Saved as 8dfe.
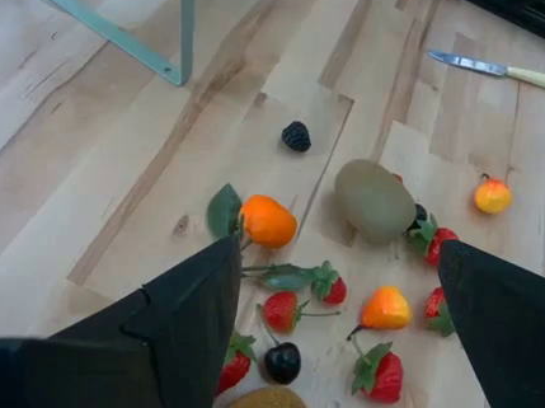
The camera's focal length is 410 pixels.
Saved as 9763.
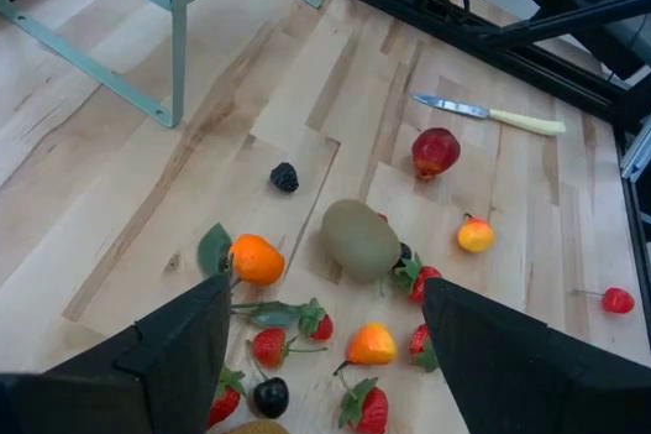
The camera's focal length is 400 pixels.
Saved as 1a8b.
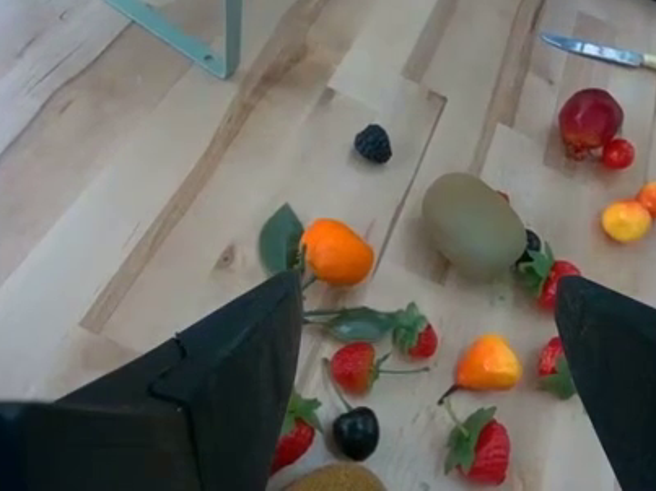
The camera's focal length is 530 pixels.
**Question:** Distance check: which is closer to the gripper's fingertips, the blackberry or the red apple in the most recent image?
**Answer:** The blackberry

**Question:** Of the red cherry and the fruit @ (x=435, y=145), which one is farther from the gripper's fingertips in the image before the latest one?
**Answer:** The red cherry

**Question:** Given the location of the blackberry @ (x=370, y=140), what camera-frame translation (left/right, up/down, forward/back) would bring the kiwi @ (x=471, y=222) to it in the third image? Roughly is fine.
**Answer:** 62 mm to the left, then 54 mm up, then 38 mm forward

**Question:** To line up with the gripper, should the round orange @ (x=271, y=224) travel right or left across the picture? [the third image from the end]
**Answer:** Right

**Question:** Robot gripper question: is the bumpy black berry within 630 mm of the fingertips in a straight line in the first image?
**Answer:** Yes

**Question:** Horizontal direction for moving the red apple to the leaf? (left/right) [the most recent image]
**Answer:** Left

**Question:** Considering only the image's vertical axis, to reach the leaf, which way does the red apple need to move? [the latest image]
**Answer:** Down

